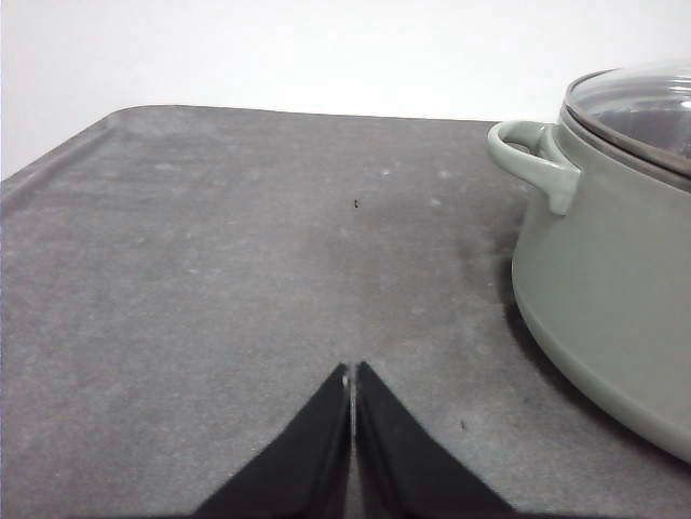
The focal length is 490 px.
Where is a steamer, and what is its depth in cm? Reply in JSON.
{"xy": [605, 293], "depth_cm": 22.7}
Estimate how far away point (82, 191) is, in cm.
47.3
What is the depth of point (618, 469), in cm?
24.0
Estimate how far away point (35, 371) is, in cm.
28.0
